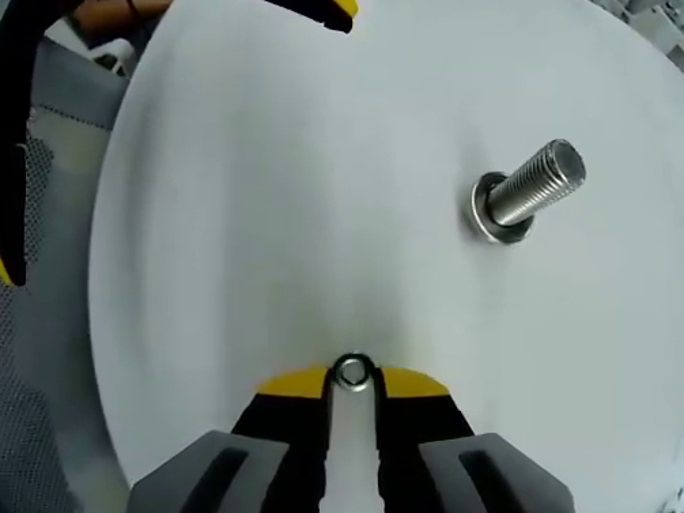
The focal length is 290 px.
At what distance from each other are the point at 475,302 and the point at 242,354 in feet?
0.38

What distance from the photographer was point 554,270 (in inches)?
5.12

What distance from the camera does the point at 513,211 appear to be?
0.11m

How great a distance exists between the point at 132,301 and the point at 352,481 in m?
0.15

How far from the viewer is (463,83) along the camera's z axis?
15.0 cm

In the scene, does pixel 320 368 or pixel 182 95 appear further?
pixel 182 95

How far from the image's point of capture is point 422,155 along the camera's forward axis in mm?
141

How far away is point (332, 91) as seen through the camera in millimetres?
149

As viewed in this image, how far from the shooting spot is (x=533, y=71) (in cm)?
15.3

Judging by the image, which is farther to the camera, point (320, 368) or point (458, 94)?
point (458, 94)

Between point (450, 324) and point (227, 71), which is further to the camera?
point (227, 71)

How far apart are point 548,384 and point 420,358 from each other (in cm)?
8.3

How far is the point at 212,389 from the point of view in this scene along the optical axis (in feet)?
0.41

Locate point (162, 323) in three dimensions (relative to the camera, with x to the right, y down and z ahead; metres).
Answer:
(-0.096, 0.037, 0.130)

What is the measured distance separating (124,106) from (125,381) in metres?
0.20

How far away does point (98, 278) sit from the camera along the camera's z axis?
5.32 inches

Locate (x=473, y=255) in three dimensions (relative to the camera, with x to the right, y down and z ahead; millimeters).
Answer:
(65, 0, 133)
